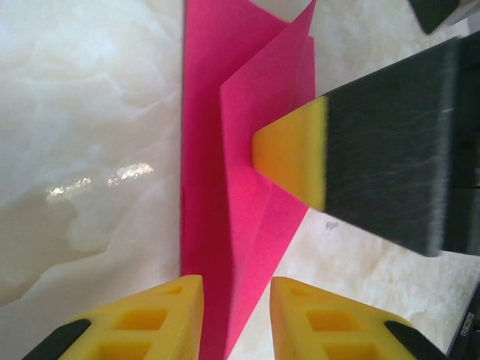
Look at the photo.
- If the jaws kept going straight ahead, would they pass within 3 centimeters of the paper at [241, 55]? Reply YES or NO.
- NO
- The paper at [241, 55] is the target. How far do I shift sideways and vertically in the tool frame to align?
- Right 0.1 centimeters, up 6.4 centimeters.
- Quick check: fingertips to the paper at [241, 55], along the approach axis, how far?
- Roughly 8.8 centimeters.
